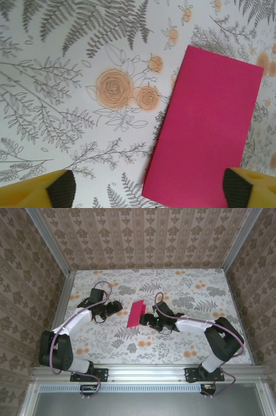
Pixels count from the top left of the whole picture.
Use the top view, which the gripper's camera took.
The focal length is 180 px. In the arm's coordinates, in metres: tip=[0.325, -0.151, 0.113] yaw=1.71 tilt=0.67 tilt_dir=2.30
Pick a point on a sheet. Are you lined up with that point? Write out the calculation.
Sheet: pixel (207, 133)
Where the gripper would land if lowered vertically: (92, 138)
Error right in the picture ≈ 0.121 m
Error up in the picture ≈ -0.005 m, ignoring height (the point only appears above the landing spot because of the viewpoint)
Picture right, in the arm's axes = (cos(yaw), sin(yaw)) = (cos(1.71), sin(1.71)) = (-0.139, 0.990)
Picture up, in the arm's axes = (-sin(yaw), cos(yaw)) = (-0.990, -0.139)
Move = error right * picture right + error up * picture up = 0.121 * (-0.139, 0.990) + (-0.005) * (-0.990, -0.139) = (-0.012, 0.120) m
Goal = tip + move = (0.325, -0.151) + (-0.012, 0.120) = (0.313, -0.031) m
Distance to move = sqrt((-0.012)^2 + 0.120^2) = 0.121 m
Lined up (within 0.02 m)? 0.121 >= 0.02, so no
